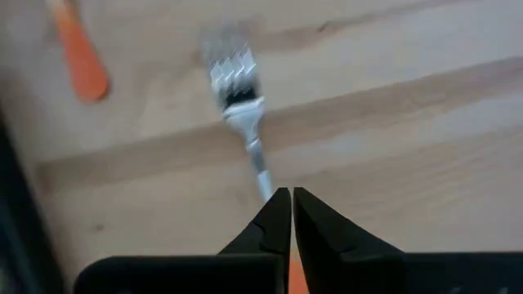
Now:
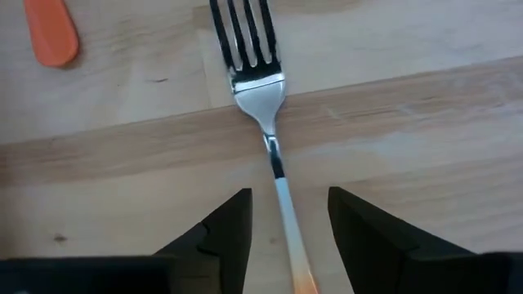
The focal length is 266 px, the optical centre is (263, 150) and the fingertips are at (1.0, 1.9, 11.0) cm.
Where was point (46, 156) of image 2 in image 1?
[84, 167]
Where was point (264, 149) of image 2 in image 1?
[249, 152]
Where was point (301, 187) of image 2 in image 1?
[280, 178]
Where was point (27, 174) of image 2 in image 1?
[69, 181]
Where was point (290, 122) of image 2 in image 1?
[270, 130]
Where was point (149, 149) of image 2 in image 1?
[162, 157]
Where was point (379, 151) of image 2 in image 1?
[335, 148]
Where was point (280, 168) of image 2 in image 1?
[262, 165]
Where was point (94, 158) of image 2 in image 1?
[120, 166]
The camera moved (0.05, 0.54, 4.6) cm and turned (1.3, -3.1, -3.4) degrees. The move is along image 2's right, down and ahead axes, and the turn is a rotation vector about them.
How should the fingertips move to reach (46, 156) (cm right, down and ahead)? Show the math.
Same point in image 1: (84, 167)
Lens distortion: small
With the camera's turn undone = (84, 167) rotated by (-1.3, 3.1, 3.4) degrees = (103, 162)
Parallax in x = 103 - 46 = 57 px
Pixels from centre = 103 - 263 = -160 px
Depth = (focal length × move right - pixels from centre × move ahead) / parallax = (266 × 0.05 - (-160) × 4.6) / 57 = (13.3 - (-736)) / 57 = 749.3 / 57 = 13.1 cm
Right of the camera = (x - centre x) × depth / focal length = (46 - 263) × 13.1 / 266 = -10.7 cm
Down from the camera = (y - centre y) × depth / focal length = (156 - 150) × 13.1 / 266 = 0.3 cm
Offset = (right, down, depth) - fingertips = (-10.7, 0.3, 13.1) - (1.0, 1.9, 11.0) = (-11.7, -1.6, 2.1) cm
Between the fingers? no
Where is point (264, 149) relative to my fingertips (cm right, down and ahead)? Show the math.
Same point in image 1: (249, 152)
Lens distortion: small
With the camera's turn undone = (249, 152) rotated by (-1.3, 3.1, 3.4) degrees = (263, 158)
Parallax in y = 158 - 149 = 9 px, too small to triangulate
Depth by eye ≈ 13.0 cm
Right of the camera = (x - centre x) × depth / focal length = (264 - 263) × 13.0 / 266 = 0.0 cm
Down from the camera = (y - centre y) × depth / focal length = (149 - 150) × 13.0 / 266 = 0.0 cm
Offset = (right, down, depth) - fingertips = (0.0, 0.0, 13.0) - (1.0, 1.9, 11.0) = (-1.0, -1.9, 2.0) cm
Between the fingers? no
